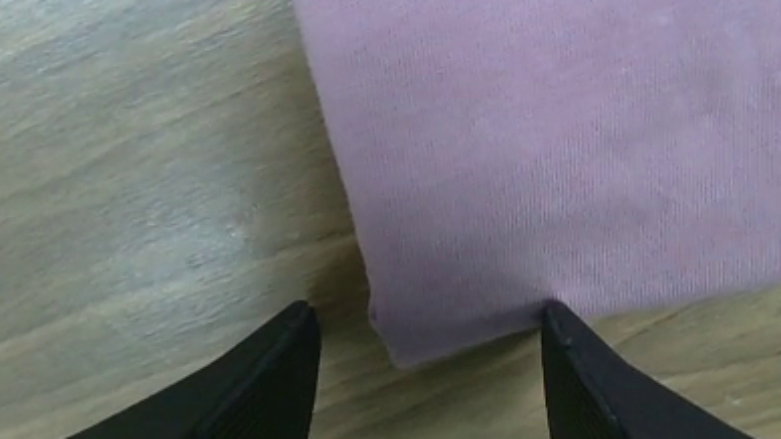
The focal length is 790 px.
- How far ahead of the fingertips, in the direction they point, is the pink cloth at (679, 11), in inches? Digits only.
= 1.2
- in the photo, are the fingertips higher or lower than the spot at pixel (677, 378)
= higher
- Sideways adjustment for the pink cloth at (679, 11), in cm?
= 4.4 to the right
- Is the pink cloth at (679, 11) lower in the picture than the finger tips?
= no
